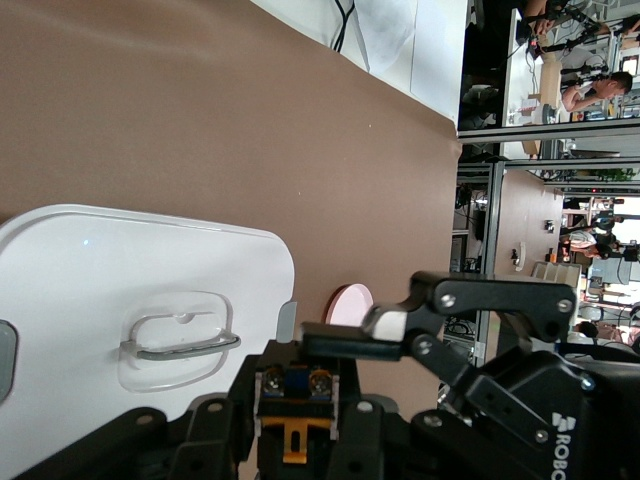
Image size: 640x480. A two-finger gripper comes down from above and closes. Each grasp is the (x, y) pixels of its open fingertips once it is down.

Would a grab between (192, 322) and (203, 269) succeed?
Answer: No

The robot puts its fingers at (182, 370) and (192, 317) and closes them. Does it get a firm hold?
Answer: Yes

